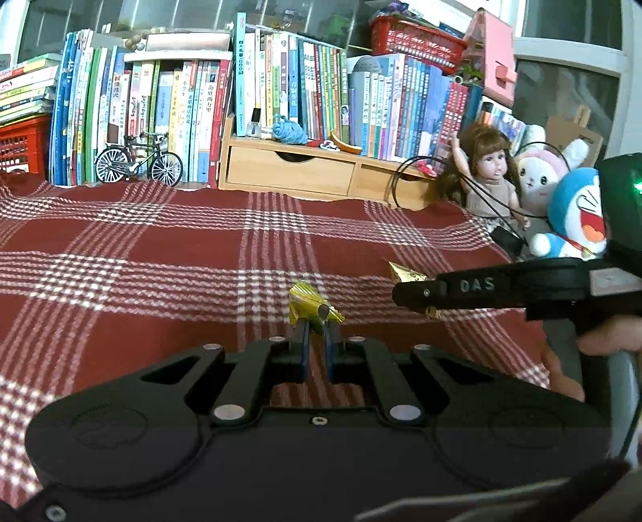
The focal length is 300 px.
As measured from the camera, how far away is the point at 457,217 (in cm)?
52.7

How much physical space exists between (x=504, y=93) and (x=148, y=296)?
0.784 m

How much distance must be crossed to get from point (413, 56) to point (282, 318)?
1.937 feet

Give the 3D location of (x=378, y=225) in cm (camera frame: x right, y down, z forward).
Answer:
(9.4, -4.3, 46.8)

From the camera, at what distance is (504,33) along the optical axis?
0.487 meters

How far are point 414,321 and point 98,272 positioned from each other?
12.07 inches

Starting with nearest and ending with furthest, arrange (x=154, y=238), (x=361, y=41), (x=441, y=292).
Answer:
1. (x=441, y=292)
2. (x=154, y=238)
3. (x=361, y=41)

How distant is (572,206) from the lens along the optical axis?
1.163 ft

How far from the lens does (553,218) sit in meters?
0.403

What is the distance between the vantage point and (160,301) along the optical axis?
22.3 cm

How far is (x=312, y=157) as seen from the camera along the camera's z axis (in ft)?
1.737

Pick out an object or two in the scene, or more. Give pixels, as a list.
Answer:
- yellow wrapper (309,301)

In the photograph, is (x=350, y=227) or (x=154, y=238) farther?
(x=350, y=227)

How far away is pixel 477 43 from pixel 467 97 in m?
0.171

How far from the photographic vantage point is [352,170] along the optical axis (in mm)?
553

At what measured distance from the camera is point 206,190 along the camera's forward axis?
1.484 feet

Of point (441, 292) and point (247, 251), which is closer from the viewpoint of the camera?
point (441, 292)

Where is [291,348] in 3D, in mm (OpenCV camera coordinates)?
(-10, 33, 101)
